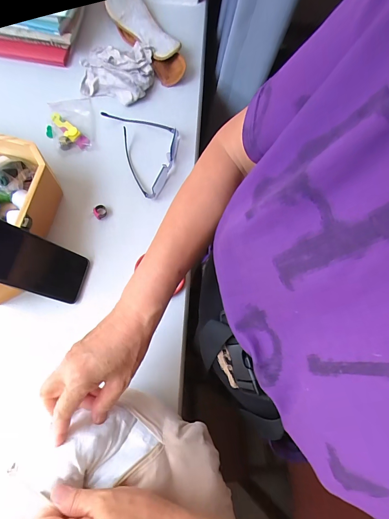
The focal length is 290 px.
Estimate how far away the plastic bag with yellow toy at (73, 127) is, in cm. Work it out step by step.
Edge pixels: (66, 100), (66, 151)
True size ≈ 9.2 cm
Size in pixels = 151 − 100 = 51 px
Depth = focal length × true size / size in pixels = 290 × 9.2 / 51 = 52.3 cm
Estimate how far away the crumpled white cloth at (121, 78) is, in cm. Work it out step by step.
Edge pixels: (82, 78), (154, 78)
True size ≈ 13.4 cm
Size in pixels = 154 − 82 = 72 px
Depth = focal length × true size / size in pixels = 290 × 13.4 / 72 = 54.0 cm
